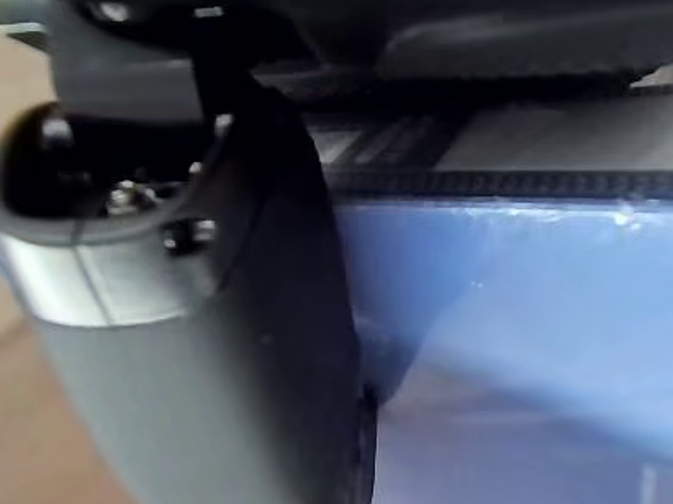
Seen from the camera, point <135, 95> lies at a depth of 57 mm.
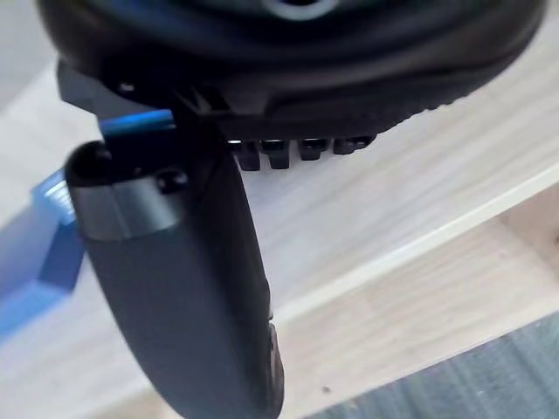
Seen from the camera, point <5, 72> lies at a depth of 290 mm.
